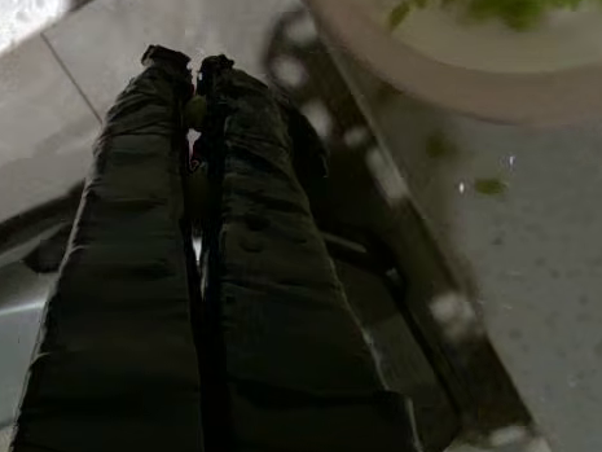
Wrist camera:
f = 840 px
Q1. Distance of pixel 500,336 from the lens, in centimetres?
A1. 28.8 cm

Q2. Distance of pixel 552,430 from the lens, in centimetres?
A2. 30.2 cm

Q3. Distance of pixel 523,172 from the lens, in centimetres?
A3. 26.5 cm

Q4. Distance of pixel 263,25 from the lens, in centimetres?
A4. 24.0 cm

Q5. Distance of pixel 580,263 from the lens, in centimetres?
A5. 27.7 cm

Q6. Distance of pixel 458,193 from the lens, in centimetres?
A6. 26.8 cm

